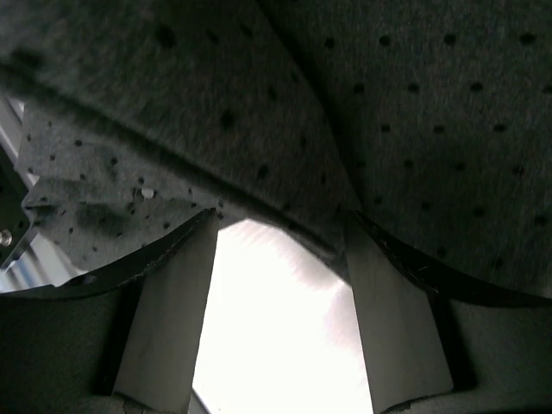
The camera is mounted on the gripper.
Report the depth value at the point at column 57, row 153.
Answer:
9.3 inches or so.
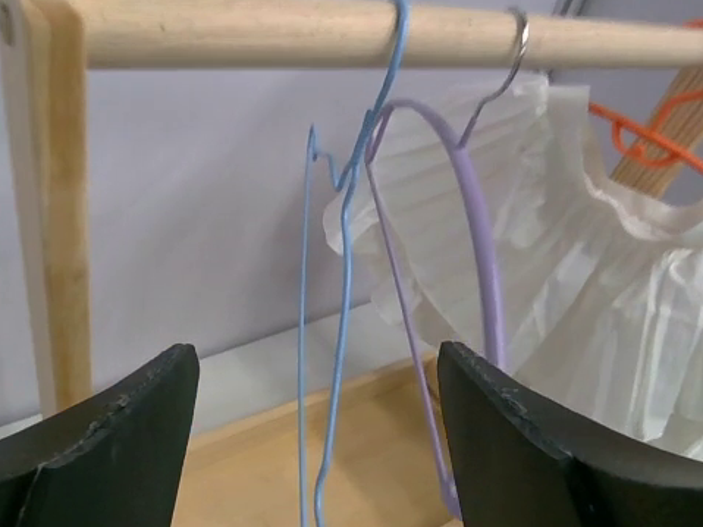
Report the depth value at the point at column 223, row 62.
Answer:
8.0 inches or so.
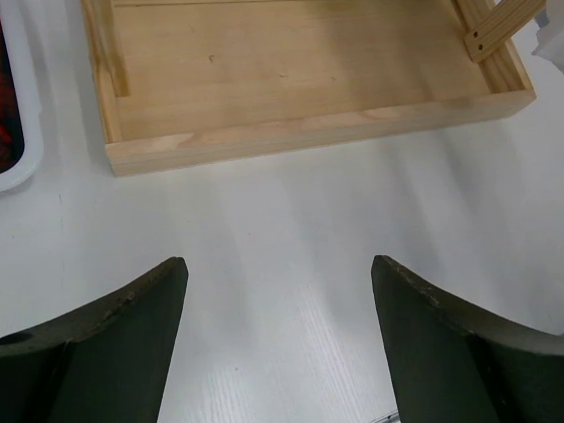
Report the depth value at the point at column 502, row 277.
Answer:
19.9 inches or so.
